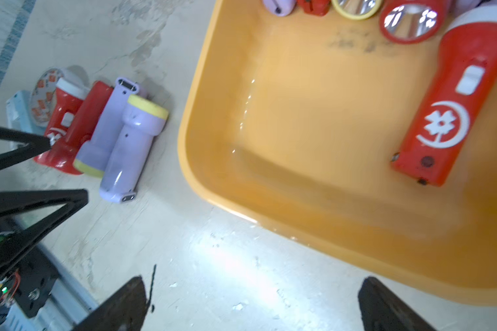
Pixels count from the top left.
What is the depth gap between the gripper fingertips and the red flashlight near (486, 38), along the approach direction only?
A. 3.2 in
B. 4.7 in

B

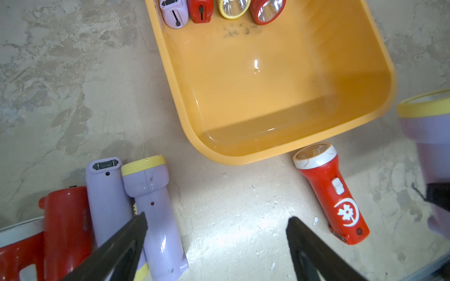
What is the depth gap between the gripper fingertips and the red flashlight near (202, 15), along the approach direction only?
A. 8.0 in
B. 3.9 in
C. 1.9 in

A

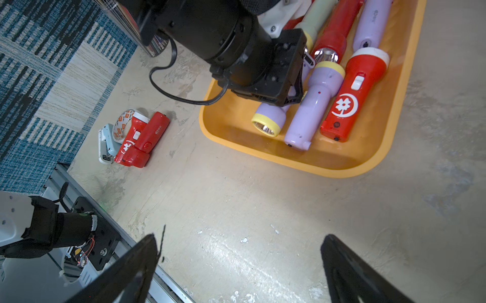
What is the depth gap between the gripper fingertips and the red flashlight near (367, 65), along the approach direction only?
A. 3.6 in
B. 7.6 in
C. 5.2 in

B

